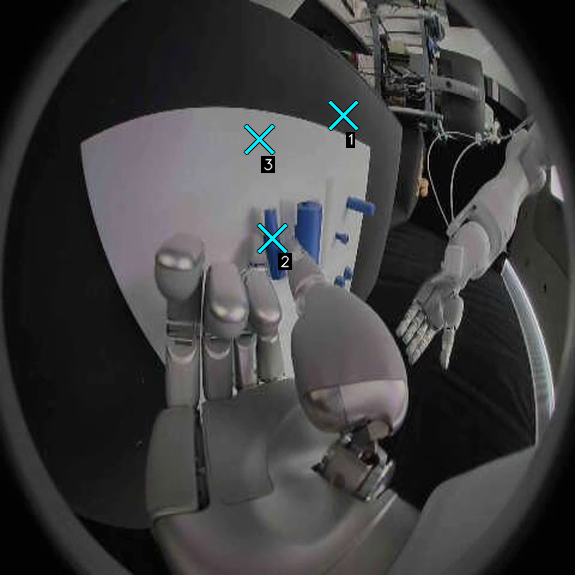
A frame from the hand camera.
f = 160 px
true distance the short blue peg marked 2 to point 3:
0.072 meters
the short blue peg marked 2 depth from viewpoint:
0.141 meters
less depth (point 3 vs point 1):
point 3
